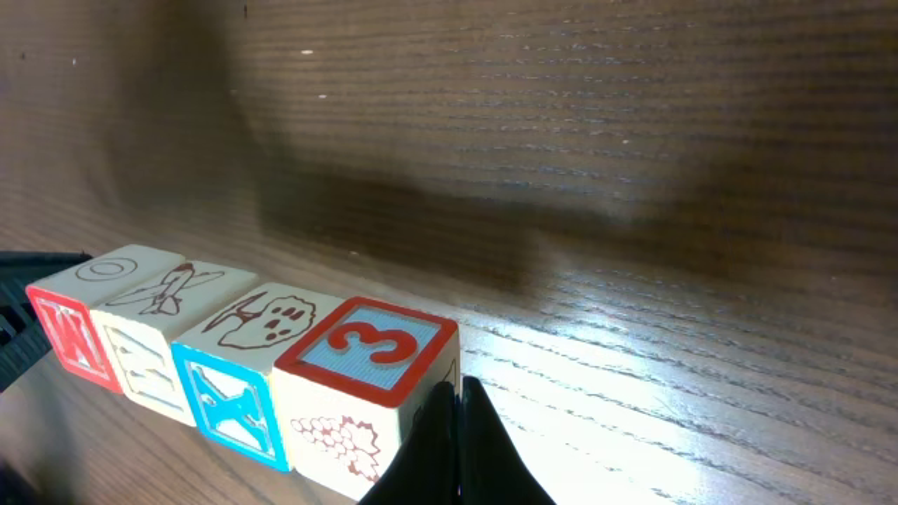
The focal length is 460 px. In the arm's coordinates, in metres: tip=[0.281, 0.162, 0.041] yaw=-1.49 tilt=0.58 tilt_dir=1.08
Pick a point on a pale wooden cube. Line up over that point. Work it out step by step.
Pale wooden cube: at (357, 376)
Spot straight below the gripper: (527, 346)
Gap right in the image ≈ -0.013 m
Gap up in the image ≈ 0.010 m, ignoring height (the point only appears below the landing spot because of the viewpoint)
Image right, in the arm's axes = (cos(yaw), sin(yaw)) = (cos(-1.49), sin(-1.49)) = (0.081, -0.997)
Image up, in the arm's axes = (-sin(yaw), cos(yaw)) = (0.997, 0.081)
Move = gap right × image right + gap up × image up = -0.013 × (0.081, -0.997) + 0.010 × (0.997, 0.081) = (0.009, 0.014) m
New position = tip + move = (0.281, 0.162) + (0.009, 0.014) = (0.290, 0.176) m
Length of the move = √(0.009² + 0.014²) = 0.017 m
Already lined up (within 0.02 m)? 0.017 < 0.02, so yes
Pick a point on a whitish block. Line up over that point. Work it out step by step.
Whitish block: at (145, 317)
Spot straight below the gripper: (527, 346)
Gap right in the image ≈ -0.074 m
Gap up in the image ≈ 0.015 m
Image right, in the arm's axes = (cos(yaw), sin(yaw)) = (cos(-1.49), sin(-1.49)) = (0.081, -0.997)
Image up, in the arm's axes = (-sin(yaw), cos(yaw)) = (0.997, 0.081)
Move = gap right × image right + gap up × image up = -0.074 × (0.081, -0.997) + 0.015 × (0.997, 0.081) = (0.009, 0.075) m
New position = tip + move = (0.281, 0.162) + (0.009, 0.075) = (0.290, 0.237) m
Length of the move = √(0.009² + 0.075²) = 0.076 m
Already lined up (within 0.02 m)? 0.076 ≥ 0.02, so no
